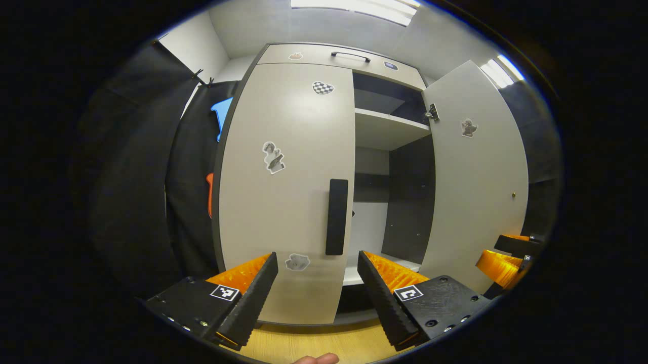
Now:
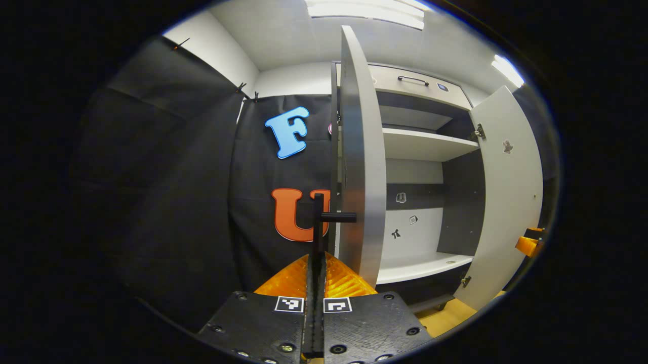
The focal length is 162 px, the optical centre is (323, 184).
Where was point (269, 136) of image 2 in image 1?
[212, 120]
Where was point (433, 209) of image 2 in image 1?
[375, 203]
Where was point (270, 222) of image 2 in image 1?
[204, 207]
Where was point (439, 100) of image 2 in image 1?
[384, 77]
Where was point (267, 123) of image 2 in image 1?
[213, 107]
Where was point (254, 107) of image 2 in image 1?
[206, 92]
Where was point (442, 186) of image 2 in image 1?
[387, 178]
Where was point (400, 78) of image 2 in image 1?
[333, 53]
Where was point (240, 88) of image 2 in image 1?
[196, 74]
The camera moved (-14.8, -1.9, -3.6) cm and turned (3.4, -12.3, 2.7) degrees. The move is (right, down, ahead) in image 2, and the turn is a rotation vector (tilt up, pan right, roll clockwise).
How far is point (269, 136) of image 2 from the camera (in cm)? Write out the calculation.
In image 1: (212, 120)
Lens distortion: too large to triangulate
Estimated depth ≈ 78.4 cm
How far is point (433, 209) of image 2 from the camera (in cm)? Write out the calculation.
In image 1: (375, 203)
Lens distortion: too large to triangulate
Estimated depth ≈ 56.6 cm
